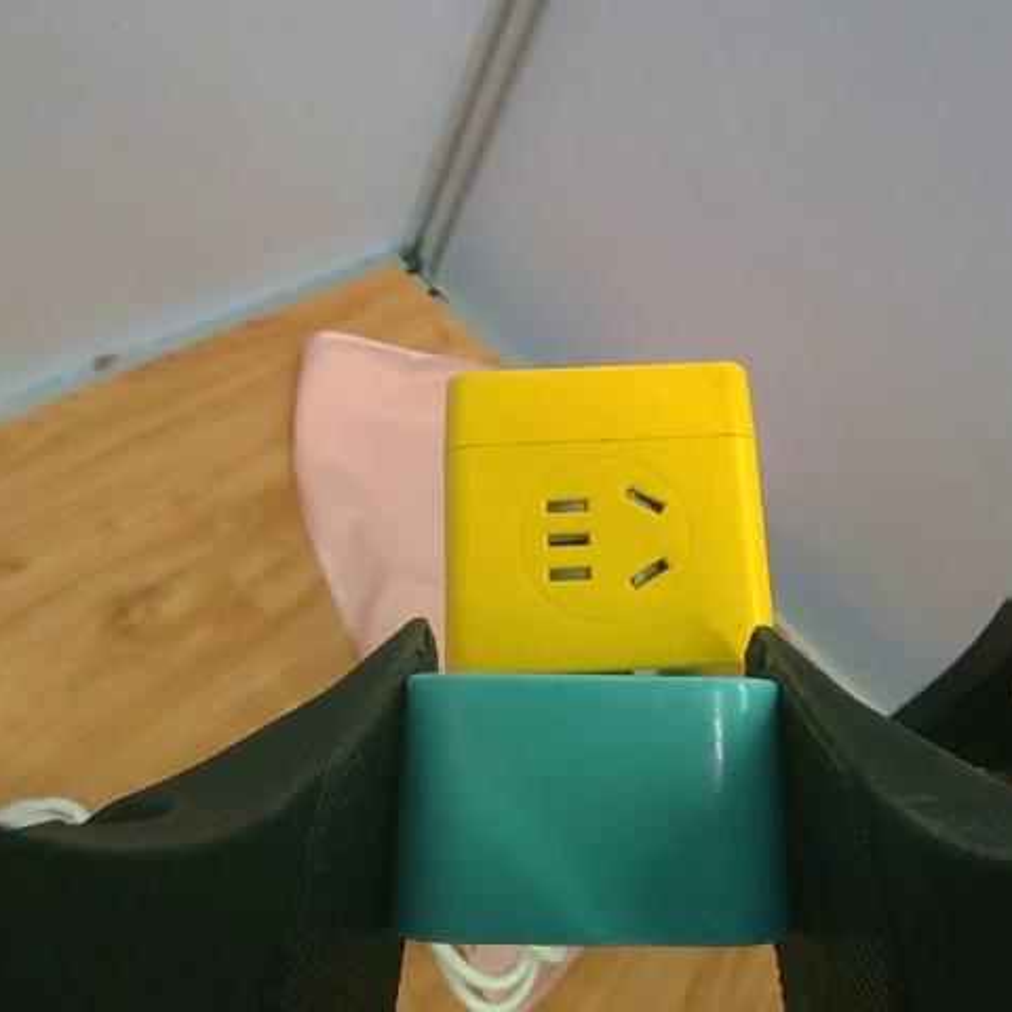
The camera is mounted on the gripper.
### Estimate the distance from the camera to the yellow cube socket at pixel <606, 511>.
14.4 cm

### From the image, estimate how long the blue cube adapter at pixel <587, 795> really is.
4.3 cm

### Teleop here, how wide is the blue cube adapter at pixel <587, 795> so I can set the jaws?
2.9 cm

### what's the real distance the blue cube adapter at pixel <587, 795> to the yellow cube socket at pixel <606, 511>
5.2 cm

